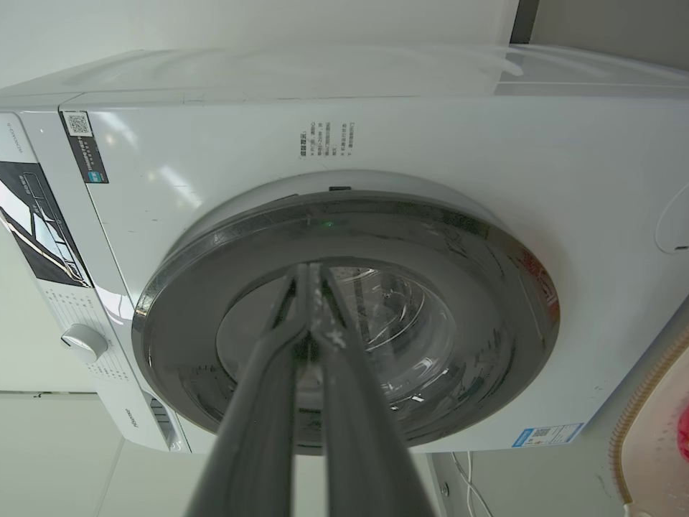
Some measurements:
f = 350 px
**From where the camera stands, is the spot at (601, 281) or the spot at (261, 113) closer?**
the spot at (261, 113)

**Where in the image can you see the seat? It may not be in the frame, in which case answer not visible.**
not visible

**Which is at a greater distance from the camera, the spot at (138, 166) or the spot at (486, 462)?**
the spot at (486, 462)

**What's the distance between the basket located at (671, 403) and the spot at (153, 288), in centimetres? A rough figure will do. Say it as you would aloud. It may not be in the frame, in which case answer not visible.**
sixty centimetres

